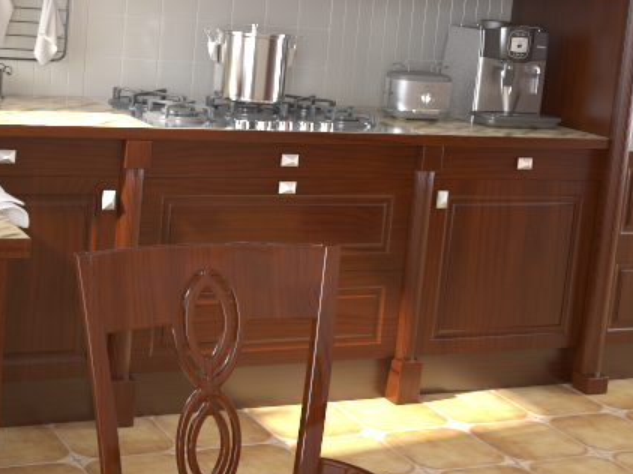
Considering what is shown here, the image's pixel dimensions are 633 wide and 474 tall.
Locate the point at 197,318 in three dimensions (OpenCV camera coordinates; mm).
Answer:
(-327, 223, 3643)

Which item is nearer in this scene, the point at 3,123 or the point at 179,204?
the point at 3,123

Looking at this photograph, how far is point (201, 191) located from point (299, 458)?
2.01m

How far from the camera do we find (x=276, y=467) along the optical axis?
11.2 ft

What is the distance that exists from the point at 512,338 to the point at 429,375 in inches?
11.7

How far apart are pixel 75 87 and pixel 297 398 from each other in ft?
3.71

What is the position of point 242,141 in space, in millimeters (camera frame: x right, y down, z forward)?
(-202, -259, 3583)

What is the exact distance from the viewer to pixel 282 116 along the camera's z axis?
12.6 feet

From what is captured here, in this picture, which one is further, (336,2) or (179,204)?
(336,2)

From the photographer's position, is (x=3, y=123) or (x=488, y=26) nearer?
(x=3, y=123)

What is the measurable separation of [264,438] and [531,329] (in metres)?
1.05

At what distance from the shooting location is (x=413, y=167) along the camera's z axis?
12.6 feet

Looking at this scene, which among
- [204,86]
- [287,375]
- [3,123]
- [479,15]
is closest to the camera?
[3,123]

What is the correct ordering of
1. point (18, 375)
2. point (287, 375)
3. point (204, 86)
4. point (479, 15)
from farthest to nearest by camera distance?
point (479, 15) → point (204, 86) → point (287, 375) → point (18, 375)

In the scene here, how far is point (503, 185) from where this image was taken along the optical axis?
13.2 ft

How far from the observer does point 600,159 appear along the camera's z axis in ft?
13.7

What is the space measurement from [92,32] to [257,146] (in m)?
0.70

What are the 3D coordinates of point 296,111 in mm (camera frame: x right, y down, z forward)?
(-62, -382, 4020)

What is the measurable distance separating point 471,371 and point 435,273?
0.37m

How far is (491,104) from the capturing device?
4193mm

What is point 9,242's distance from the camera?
2047 mm

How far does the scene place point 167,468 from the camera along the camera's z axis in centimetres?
332

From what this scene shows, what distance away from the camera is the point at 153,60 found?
403 centimetres
